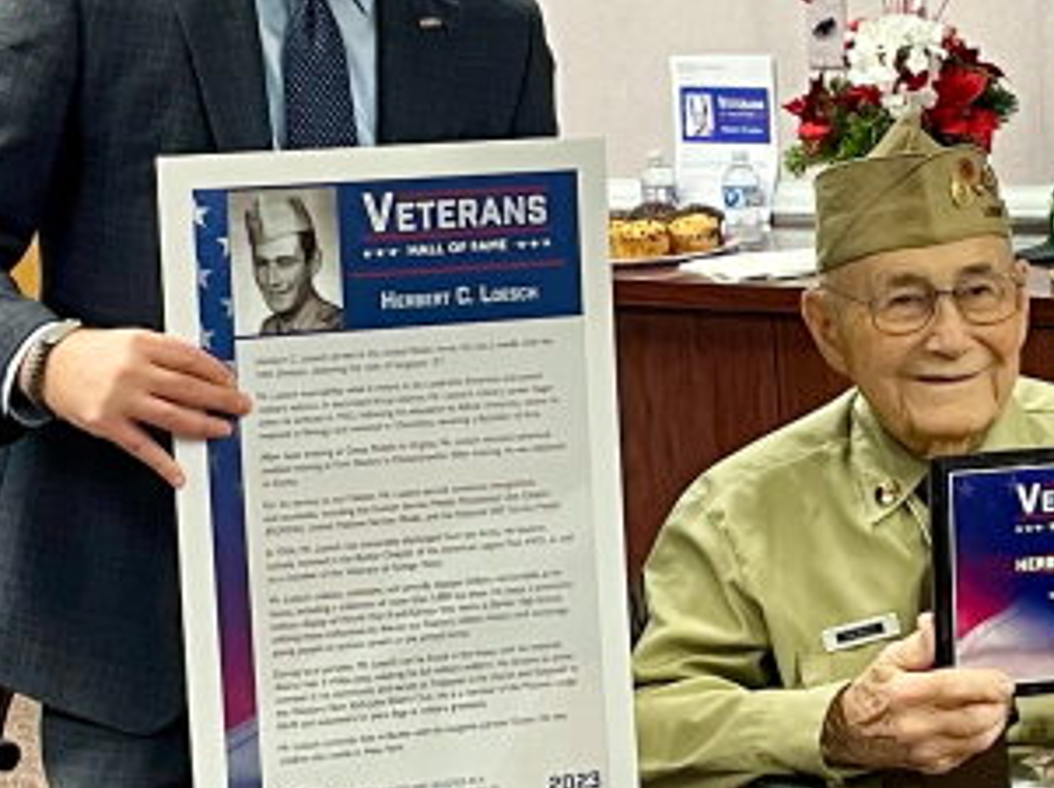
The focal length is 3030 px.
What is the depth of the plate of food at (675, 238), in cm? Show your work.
Opposite edges: (608, 238), (726, 230)
Actual span ~ 18.7 cm
Span in the image = sqrt((726 - 608)**2 + (238 - 230)**2) = 118 px
Distance = focal length * actual span / span in the image = 3030 * 18.7 / 118 = 480.2 cm
